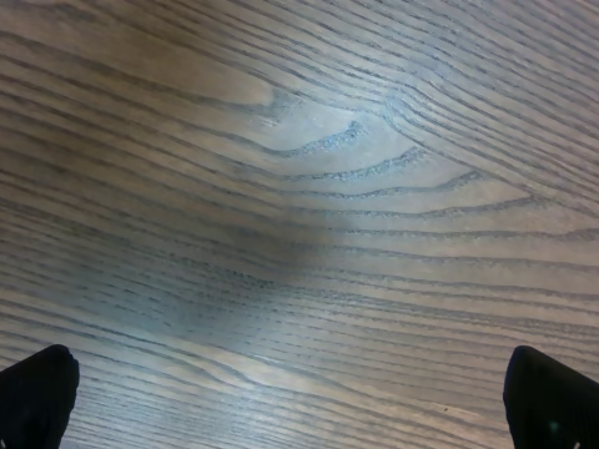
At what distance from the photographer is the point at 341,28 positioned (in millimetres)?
166

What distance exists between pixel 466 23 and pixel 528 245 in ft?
0.36

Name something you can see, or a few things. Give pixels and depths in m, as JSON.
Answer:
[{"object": "desk", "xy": [283, 187], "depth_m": 0.180}]

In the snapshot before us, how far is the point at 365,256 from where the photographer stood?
0.19 meters

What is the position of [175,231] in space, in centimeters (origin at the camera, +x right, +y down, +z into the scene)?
(-5.5, 0.3, 17.8)

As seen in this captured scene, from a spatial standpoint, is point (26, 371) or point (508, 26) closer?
point (26, 371)

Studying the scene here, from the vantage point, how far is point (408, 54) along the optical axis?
17.3 centimetres

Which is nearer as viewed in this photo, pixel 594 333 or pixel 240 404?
pixel 240 404

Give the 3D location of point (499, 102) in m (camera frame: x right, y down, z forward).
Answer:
(0.090, -0.055, 0.184)

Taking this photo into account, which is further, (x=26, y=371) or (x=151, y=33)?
(x=151, y=33)

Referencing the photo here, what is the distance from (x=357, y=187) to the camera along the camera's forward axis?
0.18 metres

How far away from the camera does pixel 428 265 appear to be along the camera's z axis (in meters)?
0.20

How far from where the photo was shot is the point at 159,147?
0.551 feet

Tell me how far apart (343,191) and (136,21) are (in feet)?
0.36

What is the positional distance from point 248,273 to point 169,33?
4.20 inches

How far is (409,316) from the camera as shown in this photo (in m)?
0.21

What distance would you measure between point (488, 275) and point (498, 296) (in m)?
0.01

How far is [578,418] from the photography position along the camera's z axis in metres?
0.07
